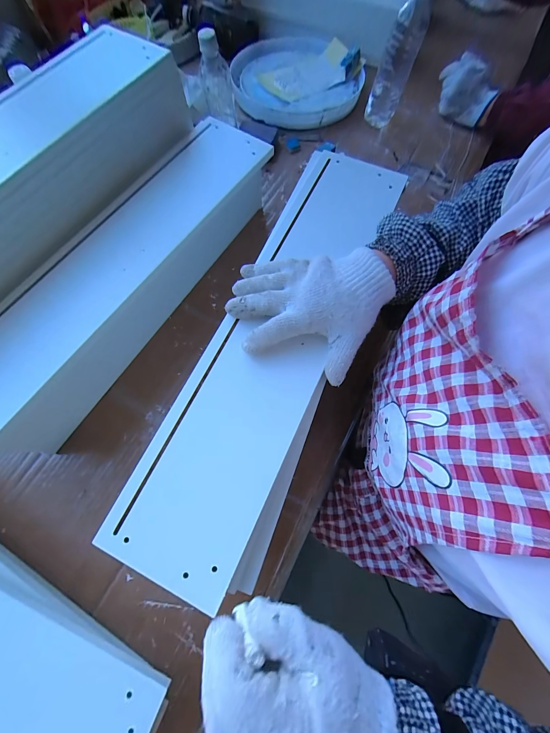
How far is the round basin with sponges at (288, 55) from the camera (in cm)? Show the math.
Opposite edges: (231, 81), (365, 81)
Physical size ≈ 32.5 cm
Size in the image = 365 − 231 = 134 px
Focal length ≈ 270 px
Depth = focal length × physical size / size in the image = 270 × 32.5 / 134 = 65.5 cm
